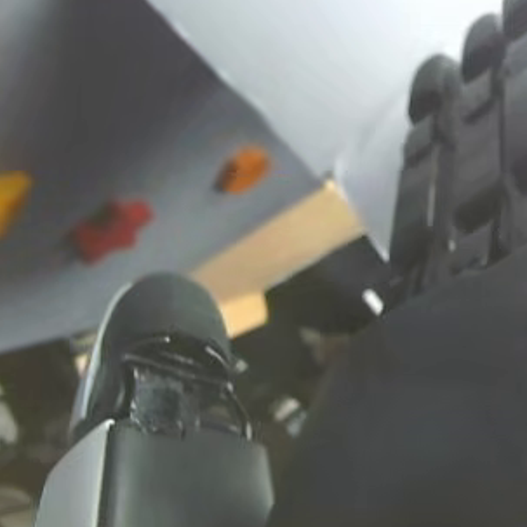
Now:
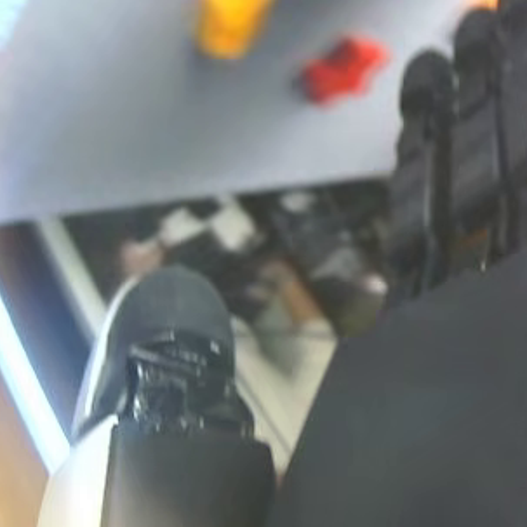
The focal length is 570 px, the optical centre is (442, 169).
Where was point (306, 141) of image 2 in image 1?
[81, 295]
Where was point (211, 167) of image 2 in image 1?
out of view
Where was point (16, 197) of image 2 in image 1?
out of view
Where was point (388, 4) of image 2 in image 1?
[149, 173]
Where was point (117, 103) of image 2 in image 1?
out of view
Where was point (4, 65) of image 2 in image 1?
out of view
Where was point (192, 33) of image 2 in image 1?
out of view
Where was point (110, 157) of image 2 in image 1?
out of view
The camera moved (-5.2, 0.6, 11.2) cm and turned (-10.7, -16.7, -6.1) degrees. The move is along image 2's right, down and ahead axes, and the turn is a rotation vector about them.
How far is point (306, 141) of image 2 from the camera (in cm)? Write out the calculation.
Match in image 1: (81, 295)
Lens distortion: small
With the camera's turn undone = (81, 295) rotated by (10.7, 16.7, 6.1) degrees = (282, 152)
Shift in x = 282 - 306 = -24 px
Pixels from centre = 282 - 442 = -160 px
Depth = (focal length × move right - pixels from centre × move ahead) / shift = (570 × (-5.2) - (-160) × 11.2) / (-24) = (-2964 - (-1792)) / (-24) = -1172 / (-24) = 48.8 cm
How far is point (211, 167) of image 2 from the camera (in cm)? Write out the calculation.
Match in image 1: out of view, so can't triangulate
Depth ≈ 42.4 cm
